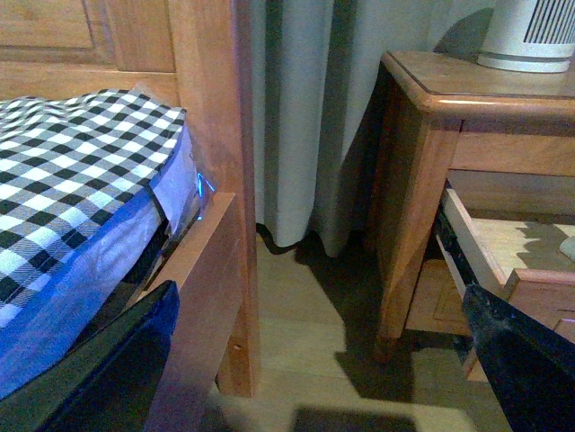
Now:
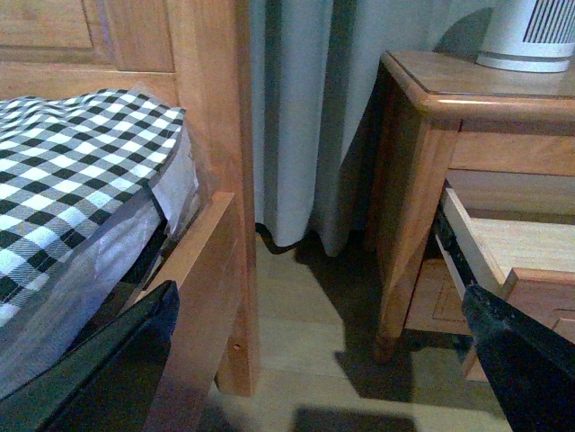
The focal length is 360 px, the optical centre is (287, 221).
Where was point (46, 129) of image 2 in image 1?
[47, 129]
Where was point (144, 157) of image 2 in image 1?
[145, 158]
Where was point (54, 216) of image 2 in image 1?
[55, 216]
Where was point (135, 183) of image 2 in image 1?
[136, 183]
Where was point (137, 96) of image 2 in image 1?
[138, 96]
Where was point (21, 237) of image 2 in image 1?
[22, 237]
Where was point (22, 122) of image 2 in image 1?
[23, 123]
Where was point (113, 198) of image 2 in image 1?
[114, 198]
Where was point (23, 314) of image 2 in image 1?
[25, 315]
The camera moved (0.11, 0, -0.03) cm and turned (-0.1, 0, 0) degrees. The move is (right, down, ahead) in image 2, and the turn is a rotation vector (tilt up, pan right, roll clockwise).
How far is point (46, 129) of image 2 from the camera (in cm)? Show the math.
Match in image 1: (47, 129)
Lens distortion: small
Corrected for the turn = (47, 129) rotated by (0.1, 0, 0) degrees = (47, 128)
Shift in x = 47 - 46 = 1 px, too small to triangulate
Depth ~ 27.0 cm
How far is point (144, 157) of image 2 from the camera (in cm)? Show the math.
Match in image 1: (145, 158)
Lens distortion: small
Corrected for the turn = (145, 158) rotated by (0.1, 0, 0) degrees = (145, 157)
Shift in x = 145 - 144 = 1 px, too small to triangulate
Depth ~ 27.4 cm
